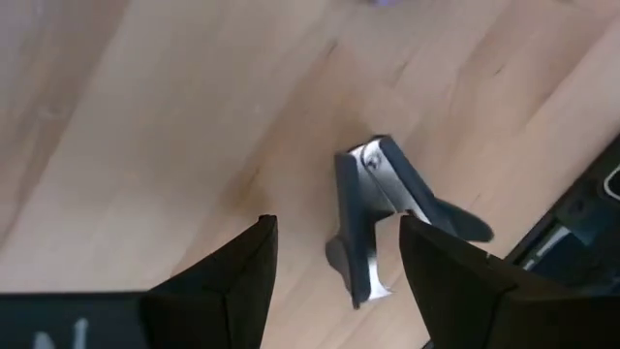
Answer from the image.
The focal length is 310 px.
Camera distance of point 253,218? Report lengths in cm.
11.1
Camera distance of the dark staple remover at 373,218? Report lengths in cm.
11.3
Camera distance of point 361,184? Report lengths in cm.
10.8
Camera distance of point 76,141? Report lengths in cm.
8.4
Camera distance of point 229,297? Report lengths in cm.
6.1
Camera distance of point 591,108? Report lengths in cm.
14.2
